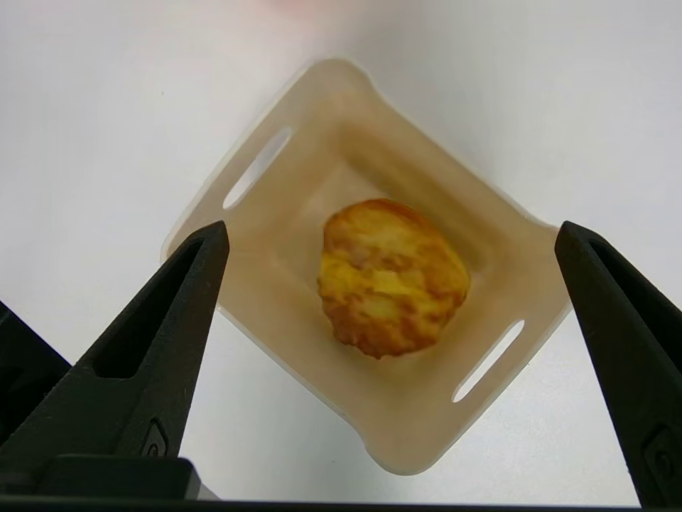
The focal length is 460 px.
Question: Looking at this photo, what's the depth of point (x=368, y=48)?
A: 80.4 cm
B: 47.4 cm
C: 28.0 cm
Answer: C

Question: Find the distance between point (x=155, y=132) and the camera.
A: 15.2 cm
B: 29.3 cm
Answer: B

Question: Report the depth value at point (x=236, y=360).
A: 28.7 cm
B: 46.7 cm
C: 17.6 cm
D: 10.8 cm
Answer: A

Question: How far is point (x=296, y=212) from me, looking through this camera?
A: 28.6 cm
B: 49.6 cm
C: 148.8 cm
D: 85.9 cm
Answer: A

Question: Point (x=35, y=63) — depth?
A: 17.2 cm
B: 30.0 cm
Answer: B

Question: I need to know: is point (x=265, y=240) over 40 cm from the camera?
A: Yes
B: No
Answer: B

